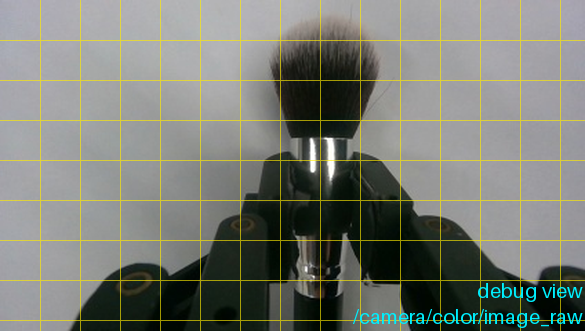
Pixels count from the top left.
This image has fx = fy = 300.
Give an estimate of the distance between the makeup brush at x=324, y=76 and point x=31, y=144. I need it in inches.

4.9

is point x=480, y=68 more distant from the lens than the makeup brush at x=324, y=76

Yes.

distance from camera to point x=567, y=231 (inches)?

4.5

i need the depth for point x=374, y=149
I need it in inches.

4.6

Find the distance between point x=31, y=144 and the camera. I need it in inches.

4.8

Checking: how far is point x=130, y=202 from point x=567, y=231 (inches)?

6.7

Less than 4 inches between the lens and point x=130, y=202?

No.

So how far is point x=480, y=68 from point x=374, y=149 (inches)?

2.0

